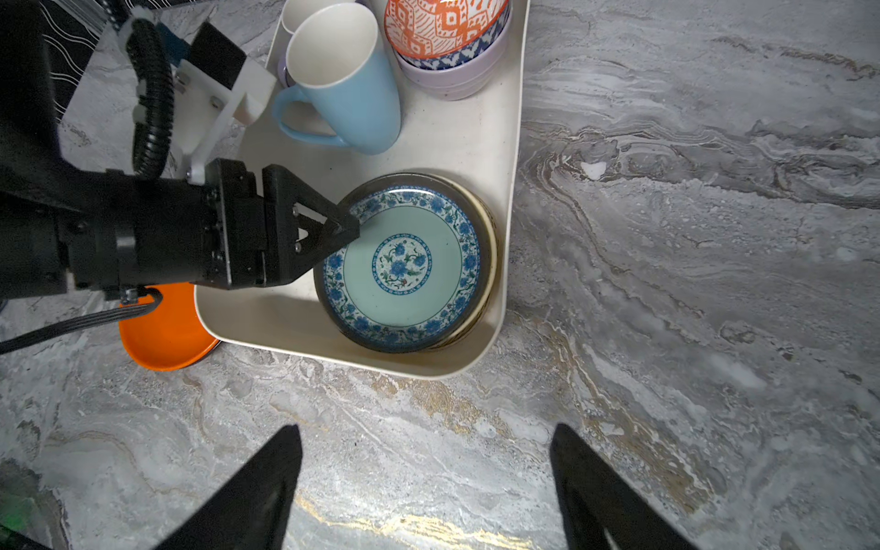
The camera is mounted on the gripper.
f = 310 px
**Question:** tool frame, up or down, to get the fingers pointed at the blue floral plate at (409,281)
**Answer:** down

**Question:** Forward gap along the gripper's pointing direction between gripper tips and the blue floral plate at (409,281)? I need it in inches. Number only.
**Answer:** 6.9

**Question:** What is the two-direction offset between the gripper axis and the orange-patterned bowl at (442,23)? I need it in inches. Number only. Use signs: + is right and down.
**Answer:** [+0.8, -5.6]

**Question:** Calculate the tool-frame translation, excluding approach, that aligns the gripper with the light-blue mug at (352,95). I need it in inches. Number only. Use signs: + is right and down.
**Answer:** [-2.2, -3.6]

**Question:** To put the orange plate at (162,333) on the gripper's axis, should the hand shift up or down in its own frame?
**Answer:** down

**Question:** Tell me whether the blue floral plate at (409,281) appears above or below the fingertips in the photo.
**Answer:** Above.

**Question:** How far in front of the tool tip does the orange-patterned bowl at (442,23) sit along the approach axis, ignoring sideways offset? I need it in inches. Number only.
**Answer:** 10.4

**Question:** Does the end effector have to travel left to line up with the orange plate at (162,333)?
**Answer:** Yes.

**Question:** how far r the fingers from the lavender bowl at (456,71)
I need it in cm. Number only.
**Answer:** 27.7

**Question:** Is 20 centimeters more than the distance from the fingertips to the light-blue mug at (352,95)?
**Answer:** No.

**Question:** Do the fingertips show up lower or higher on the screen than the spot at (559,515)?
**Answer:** Higher.

